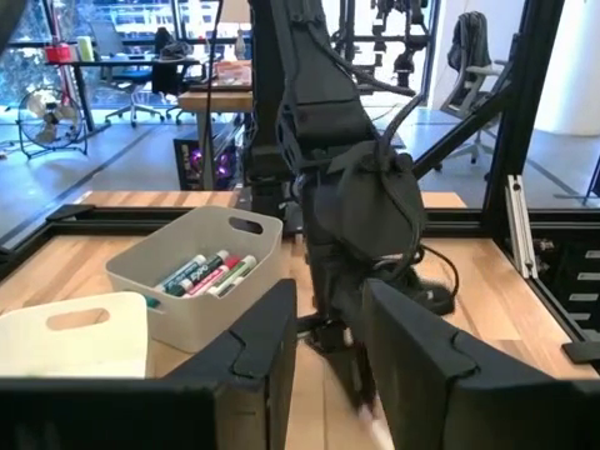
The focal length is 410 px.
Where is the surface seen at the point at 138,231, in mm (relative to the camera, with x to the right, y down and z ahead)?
(-275, 12, 683)

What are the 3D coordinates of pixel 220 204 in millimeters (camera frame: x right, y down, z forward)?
(-156, -40, 796)

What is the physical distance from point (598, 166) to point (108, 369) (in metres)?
3.21

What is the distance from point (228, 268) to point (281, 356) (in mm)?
493

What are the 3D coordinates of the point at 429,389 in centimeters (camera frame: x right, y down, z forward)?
(2.1, 2.7, 6.7)

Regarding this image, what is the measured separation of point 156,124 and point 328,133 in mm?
4952

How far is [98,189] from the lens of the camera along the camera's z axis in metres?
3.09

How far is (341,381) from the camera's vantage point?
1.320ft

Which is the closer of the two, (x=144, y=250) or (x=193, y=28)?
(x=144, y=250)

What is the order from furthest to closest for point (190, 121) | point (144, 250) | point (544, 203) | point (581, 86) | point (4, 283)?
point (190, 121)
point (581, 86)
point (544, 203)
point (4, 283)
point (144, 250)

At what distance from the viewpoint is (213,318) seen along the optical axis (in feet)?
1.40

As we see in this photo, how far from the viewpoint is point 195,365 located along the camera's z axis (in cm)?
6.1

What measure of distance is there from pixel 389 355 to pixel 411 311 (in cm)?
1.0

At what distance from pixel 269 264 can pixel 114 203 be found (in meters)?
0.45

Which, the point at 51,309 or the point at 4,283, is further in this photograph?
the point at 4,283

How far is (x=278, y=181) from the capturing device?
636 mm

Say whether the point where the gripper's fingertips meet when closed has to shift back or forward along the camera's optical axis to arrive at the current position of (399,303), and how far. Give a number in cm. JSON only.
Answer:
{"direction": "back", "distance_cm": 2.0}

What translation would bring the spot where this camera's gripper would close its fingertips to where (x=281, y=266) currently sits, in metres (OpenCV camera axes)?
(-0.035, 0.041, 0.483)

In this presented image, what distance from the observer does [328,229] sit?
292 millimetres

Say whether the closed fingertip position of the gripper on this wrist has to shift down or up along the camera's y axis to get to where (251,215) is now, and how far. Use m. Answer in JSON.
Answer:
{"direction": "up", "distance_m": 0.033}

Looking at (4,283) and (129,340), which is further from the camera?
(4,283)

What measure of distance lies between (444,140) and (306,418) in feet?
1.40

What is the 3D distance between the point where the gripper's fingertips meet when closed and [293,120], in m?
0.24

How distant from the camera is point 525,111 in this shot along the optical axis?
56.3cm

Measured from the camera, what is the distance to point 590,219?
663 millimetres

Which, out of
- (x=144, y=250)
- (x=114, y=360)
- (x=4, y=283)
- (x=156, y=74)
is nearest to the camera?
(x=114, y=360)

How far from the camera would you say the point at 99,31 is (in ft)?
13.53
